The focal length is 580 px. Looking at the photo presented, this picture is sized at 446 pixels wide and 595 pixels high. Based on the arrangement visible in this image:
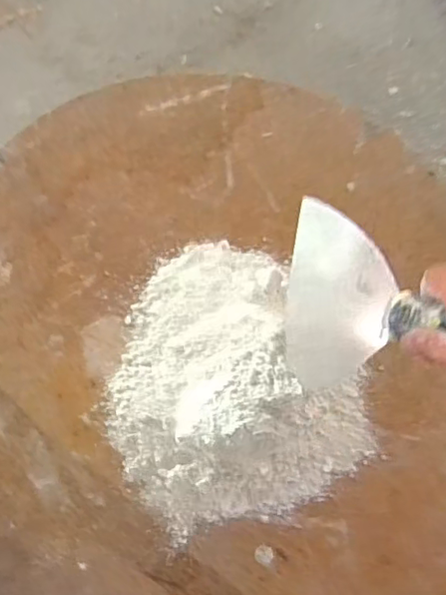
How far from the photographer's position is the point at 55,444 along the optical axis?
0.500 meters

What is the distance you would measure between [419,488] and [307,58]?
44.9cm

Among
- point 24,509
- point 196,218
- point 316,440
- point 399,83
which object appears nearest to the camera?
point 24,509

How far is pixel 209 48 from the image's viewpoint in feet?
2.224

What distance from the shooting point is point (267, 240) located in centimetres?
59.9

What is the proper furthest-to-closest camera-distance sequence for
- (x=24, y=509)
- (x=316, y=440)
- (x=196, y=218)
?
(x=196, y=218), (x=316, y=440), (x=24, y=509)

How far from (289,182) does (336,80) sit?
0.131 m

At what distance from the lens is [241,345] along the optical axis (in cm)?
48.6

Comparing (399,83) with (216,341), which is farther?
(399,83)

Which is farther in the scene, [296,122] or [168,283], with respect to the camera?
[296,122]

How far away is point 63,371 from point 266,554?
254mm

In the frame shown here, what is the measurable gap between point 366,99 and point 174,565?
0.506 meters

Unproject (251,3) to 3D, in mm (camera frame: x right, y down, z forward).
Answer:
(22, -287, 698)

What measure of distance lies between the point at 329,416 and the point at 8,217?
356 millimetres

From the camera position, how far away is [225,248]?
0.582 meters

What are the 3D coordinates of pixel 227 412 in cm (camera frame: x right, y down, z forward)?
(0.3, 9.3, 45.9)

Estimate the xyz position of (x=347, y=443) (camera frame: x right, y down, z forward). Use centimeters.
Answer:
(11.6, 13.9, 54.7)

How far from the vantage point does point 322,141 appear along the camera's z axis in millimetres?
635

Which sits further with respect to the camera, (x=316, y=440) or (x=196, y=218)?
(x=196, y=218)

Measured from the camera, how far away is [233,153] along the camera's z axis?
62.2 centimetres

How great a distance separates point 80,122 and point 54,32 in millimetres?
115

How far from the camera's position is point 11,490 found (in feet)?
1.567

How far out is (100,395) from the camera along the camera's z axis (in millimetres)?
521
